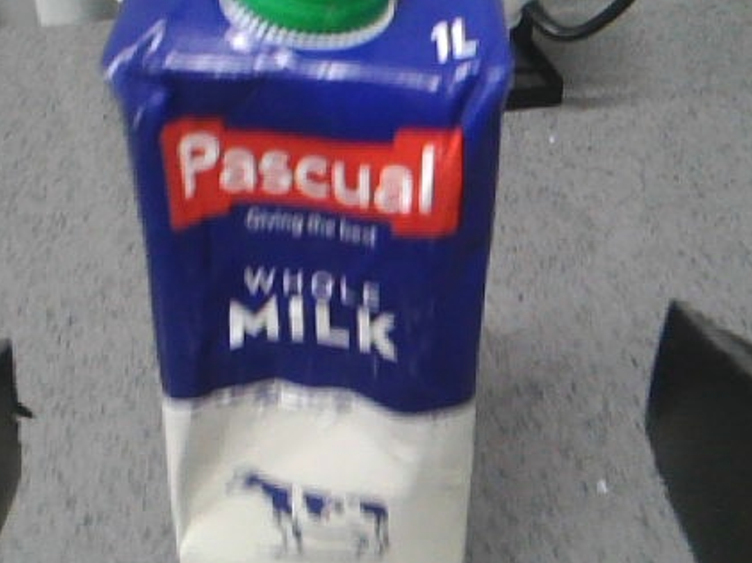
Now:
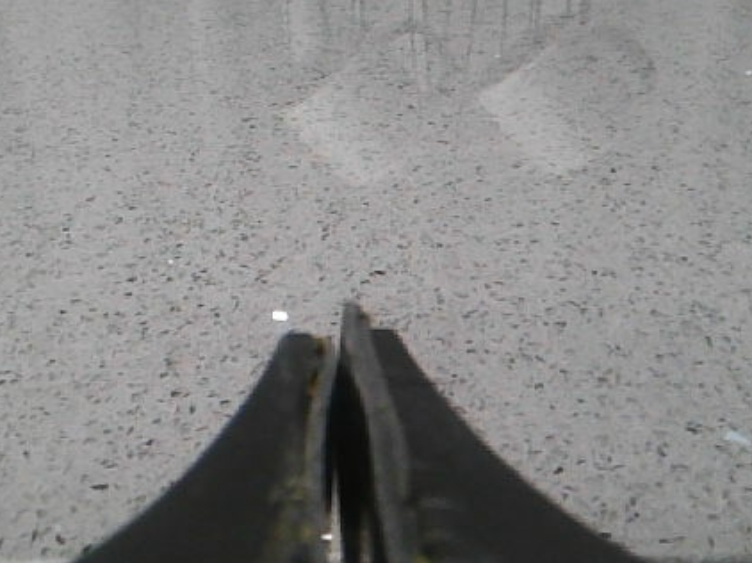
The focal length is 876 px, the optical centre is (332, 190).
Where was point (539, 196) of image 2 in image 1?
out of view
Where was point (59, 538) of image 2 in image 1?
out of view
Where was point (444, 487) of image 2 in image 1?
on the gripper
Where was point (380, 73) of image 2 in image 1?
hidden
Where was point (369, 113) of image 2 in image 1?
hidden
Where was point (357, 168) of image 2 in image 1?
out of view
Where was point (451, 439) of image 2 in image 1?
on the gripper
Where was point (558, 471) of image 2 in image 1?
out of view
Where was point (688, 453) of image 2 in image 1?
out of view
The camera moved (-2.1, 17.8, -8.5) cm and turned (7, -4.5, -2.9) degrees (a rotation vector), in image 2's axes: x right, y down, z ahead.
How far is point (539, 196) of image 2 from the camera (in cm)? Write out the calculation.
In image 1: out of view, so can't triangulate
Depth by eye ≈ 29.1 cm
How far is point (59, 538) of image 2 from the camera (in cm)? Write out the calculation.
In image 1: out of view, so can't triangulate
Depth by eye ≈ 17.8 cm
